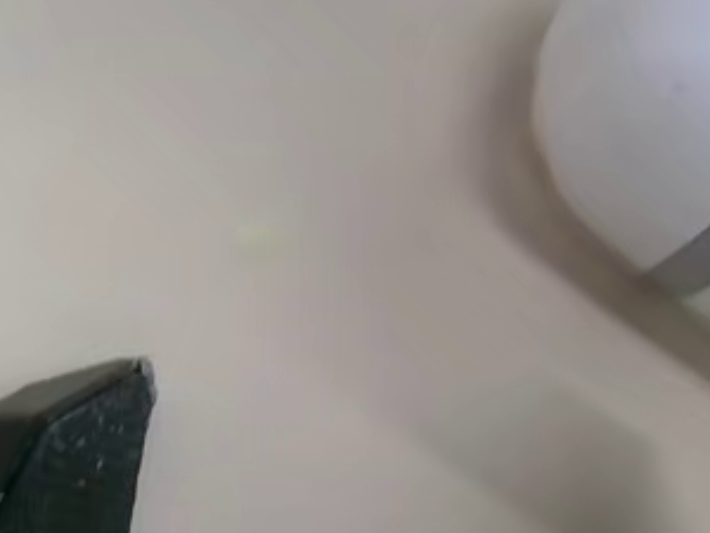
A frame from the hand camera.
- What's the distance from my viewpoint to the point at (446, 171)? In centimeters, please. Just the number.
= 13.2
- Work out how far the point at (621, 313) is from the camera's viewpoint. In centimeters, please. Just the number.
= 13.0
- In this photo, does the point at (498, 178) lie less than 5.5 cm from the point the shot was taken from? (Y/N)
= N
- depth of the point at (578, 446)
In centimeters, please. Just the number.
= 11.7
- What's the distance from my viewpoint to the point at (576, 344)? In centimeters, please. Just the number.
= 12.5
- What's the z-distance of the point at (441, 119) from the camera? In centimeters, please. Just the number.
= 13.6
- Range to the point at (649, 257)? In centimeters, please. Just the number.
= 12.3
